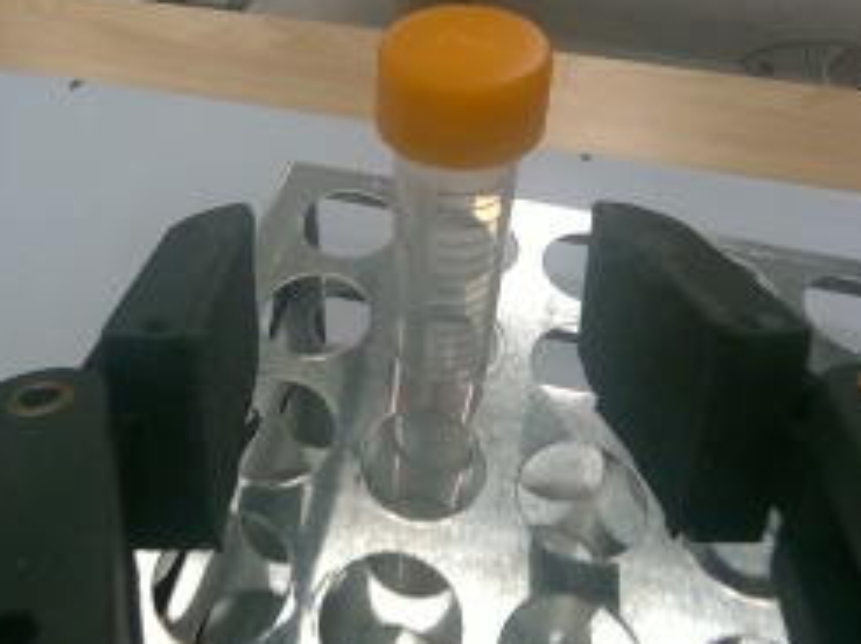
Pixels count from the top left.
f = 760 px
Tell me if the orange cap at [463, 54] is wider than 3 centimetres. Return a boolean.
False

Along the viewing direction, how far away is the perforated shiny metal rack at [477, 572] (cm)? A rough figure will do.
About 9 centimetres

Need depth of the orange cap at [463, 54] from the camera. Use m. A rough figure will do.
About 0.09 metres

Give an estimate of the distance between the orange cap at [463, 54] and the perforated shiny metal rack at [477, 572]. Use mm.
About 61 millimetres

